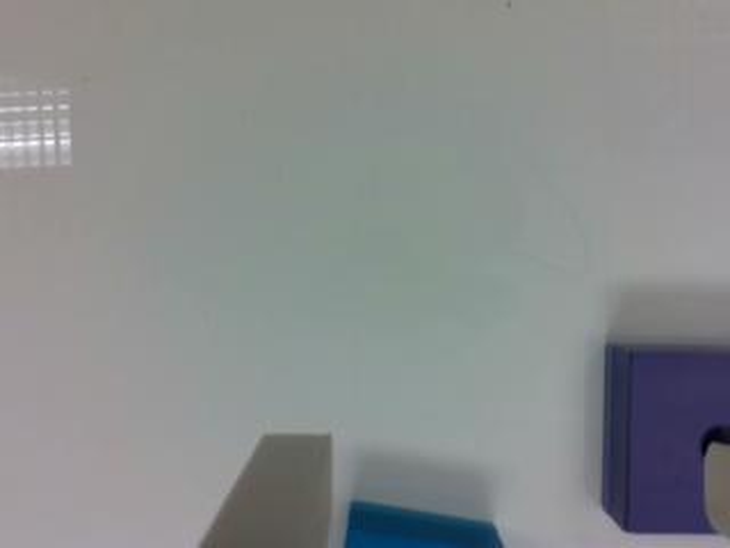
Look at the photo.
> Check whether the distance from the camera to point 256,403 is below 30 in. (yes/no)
Yes.
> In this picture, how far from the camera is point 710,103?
Looking through the camera, point 710,103 is about 16.2 in away.
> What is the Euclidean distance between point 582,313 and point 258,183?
The Euclidean distance from point 582,313 to point 258,183 measures 8.1 in.
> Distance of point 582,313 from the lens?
Along the camera's viewing axis, point 582,313 is 16.4 in out.
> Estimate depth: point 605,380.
The depth of point 605,380 is 16.5 in.
